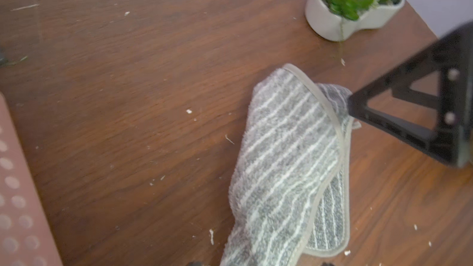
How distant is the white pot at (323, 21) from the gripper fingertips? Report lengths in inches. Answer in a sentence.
The gap between the jaw tips and the white pot at (323, 21) is about 11.6 in.
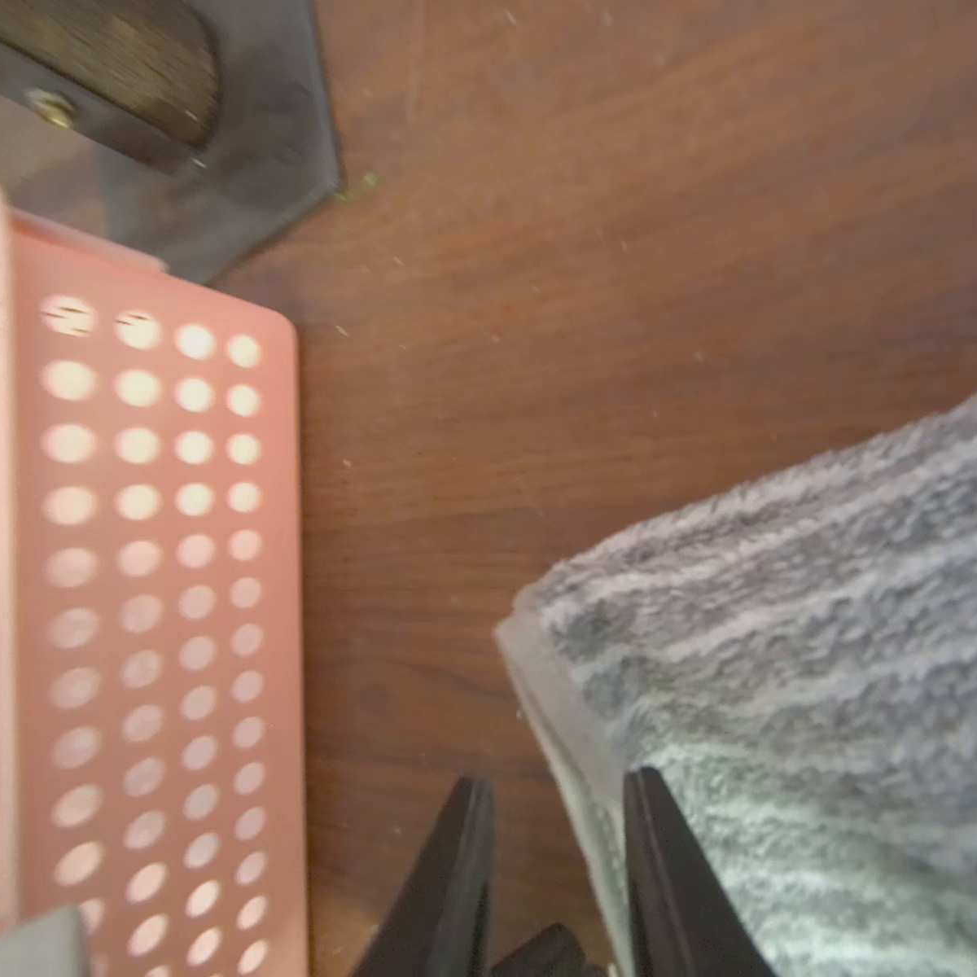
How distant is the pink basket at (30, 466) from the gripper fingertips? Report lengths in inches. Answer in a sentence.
The gap between the jaw tips and the pink basket at (30, 466) is about 5.4 in.
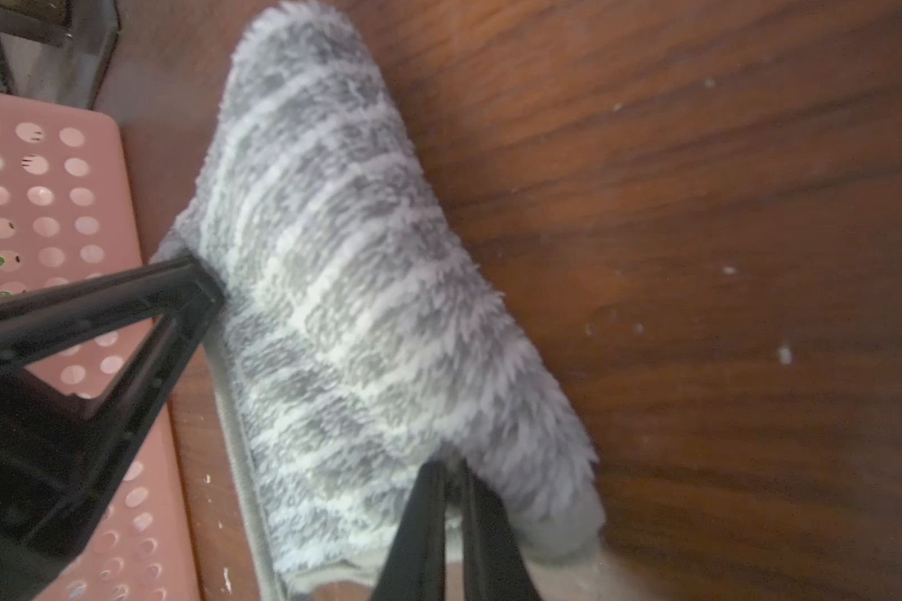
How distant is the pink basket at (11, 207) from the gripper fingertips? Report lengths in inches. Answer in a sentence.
The gap between the jaw tips and the pink basket at (11, 207) is about 9.4 in.
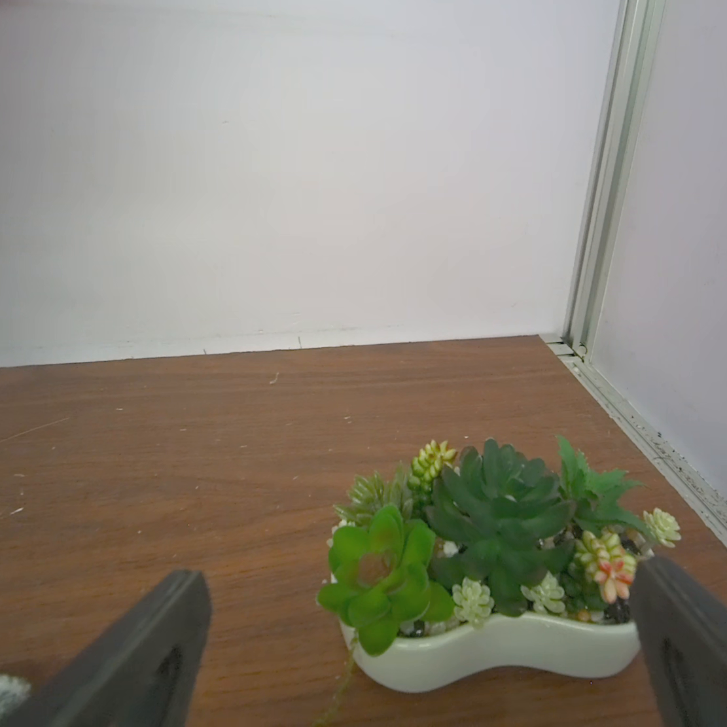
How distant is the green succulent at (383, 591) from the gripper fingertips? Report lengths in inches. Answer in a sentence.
The gap between the jaw tips and the green succulent at (383, 591) is about 3.7 in.
